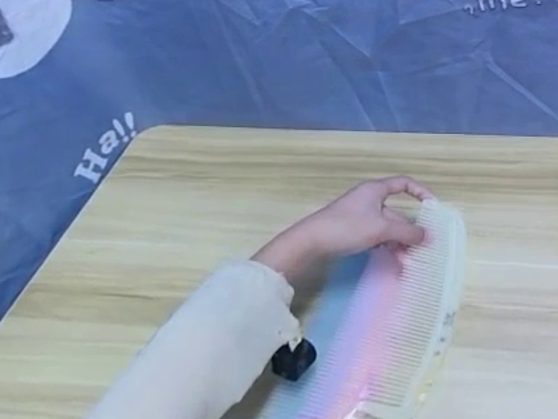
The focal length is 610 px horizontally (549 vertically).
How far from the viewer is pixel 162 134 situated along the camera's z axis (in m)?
0.780

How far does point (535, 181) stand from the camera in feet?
2.004

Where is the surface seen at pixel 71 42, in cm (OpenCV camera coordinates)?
(-20.1, -18.7, 66.5)

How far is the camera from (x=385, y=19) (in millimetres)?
570

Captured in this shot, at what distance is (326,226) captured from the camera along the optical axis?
1.723ft

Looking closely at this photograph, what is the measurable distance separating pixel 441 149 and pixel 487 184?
78mm

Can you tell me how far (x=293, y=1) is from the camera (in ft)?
1.897

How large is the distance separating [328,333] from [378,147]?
24.5 cm

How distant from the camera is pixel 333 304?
1.878 ft

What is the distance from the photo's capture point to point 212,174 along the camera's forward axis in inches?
28.22

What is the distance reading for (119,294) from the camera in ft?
2.146

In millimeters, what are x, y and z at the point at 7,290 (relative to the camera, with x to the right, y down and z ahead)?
(-241, 76, 690)

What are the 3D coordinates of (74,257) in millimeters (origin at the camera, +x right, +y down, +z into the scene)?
(-190, 45, 698)

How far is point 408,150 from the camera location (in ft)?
2.244
